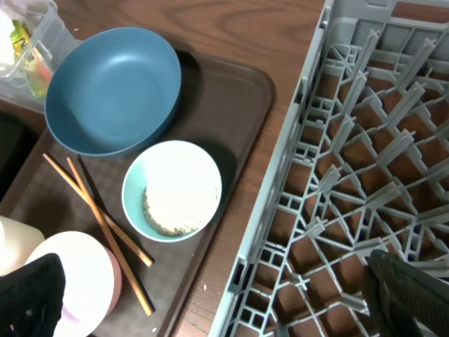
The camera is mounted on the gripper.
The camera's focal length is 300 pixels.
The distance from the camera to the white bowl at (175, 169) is 39 cm.
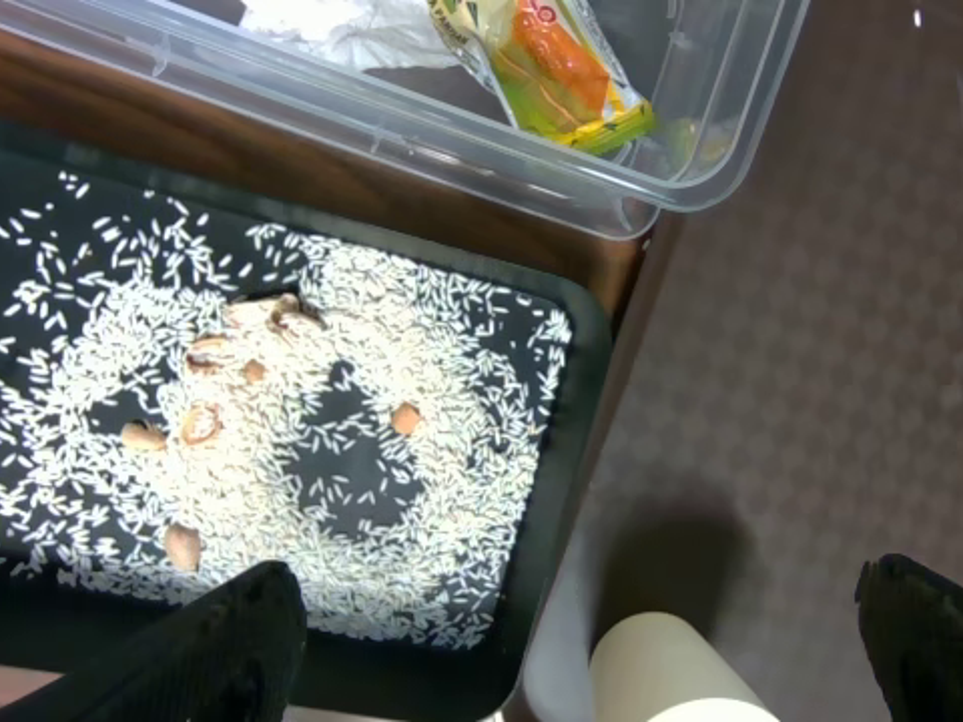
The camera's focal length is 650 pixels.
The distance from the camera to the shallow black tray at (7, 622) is 25 cm.
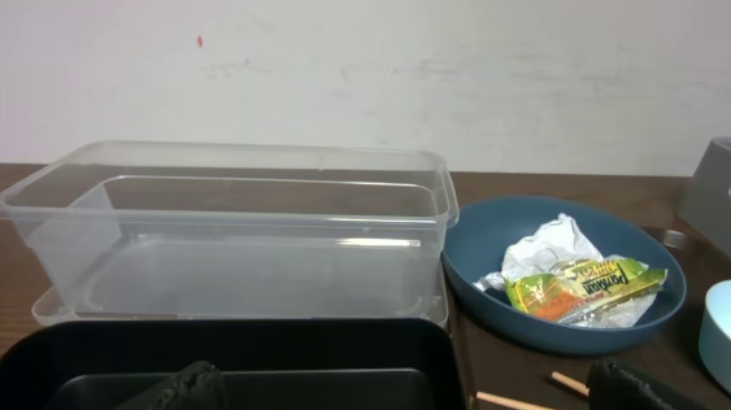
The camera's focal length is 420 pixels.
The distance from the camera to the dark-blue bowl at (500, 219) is 44 cm.
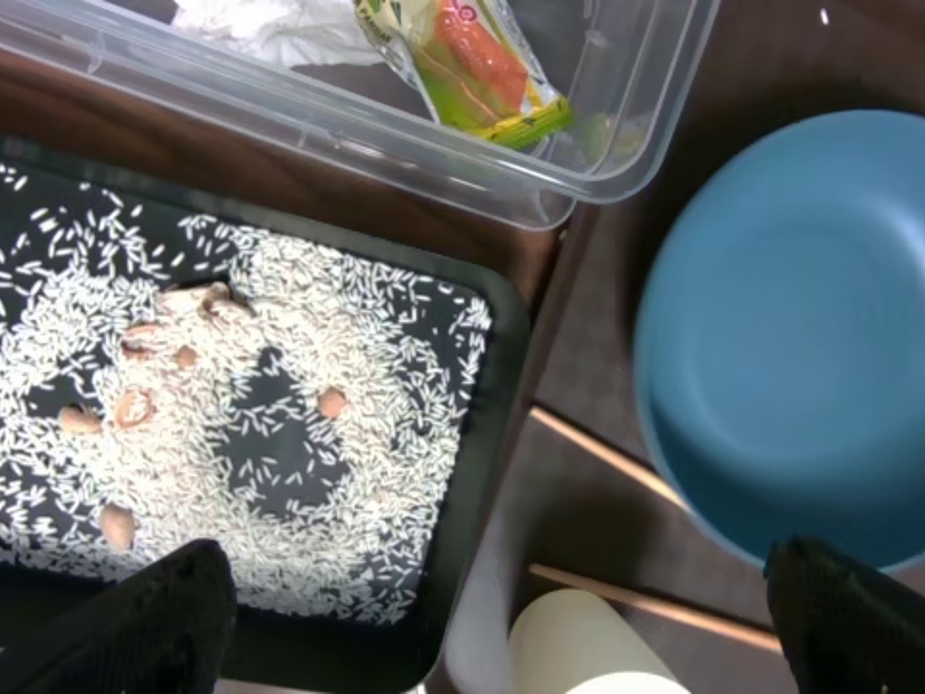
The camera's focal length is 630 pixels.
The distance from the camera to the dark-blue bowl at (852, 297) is 32 cm.
